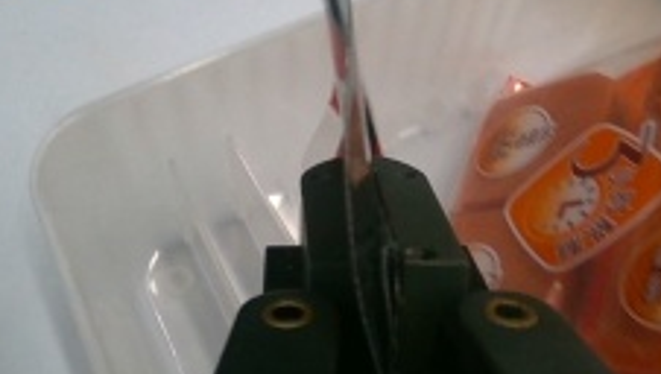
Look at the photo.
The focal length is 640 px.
Would the spot at (165, 16) be farther from the viewpoint than the spot at (133, 279)?
A. No
B. Yes
B
how much further is the spot at (513, 226) than the spot at (644, 296) from the cam
A. 10.4 cm
B. 5.7 cm
B
From this vantage point, how far off is the spot at (214, 86)?
A. 12.4 cm
B. 4.2 cm
C. 7.2 cm
D. 21.3 cm
D
Could you tell me how far apart the spot at (133, 279) and the spot at (165, 16) really are?
A. 15.2 cm
B. 22.7 cm
C. 33.8 cm
D. 50.3 cm
A
Quick one: how much further out is the spot at (516, 42) than the spot at (557, 150)?
A. 54.7 cm
B. 6.0 cm
C. 12.6 cm
D. 26.2 cm
B
